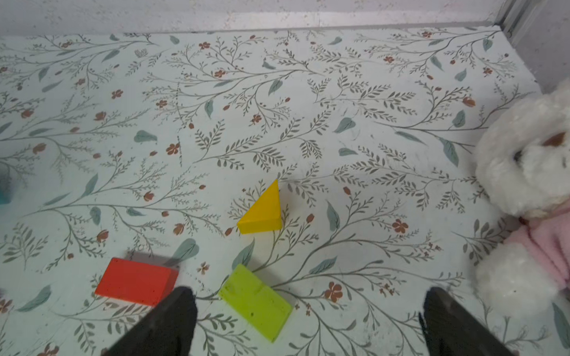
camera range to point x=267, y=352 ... 23 centimeters.
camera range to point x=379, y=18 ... 45 centimeters.
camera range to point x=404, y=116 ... 33 centimeters.
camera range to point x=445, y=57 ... 38 centimeters.
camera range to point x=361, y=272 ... 25 centimeters.
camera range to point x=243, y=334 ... 24 centimeters.
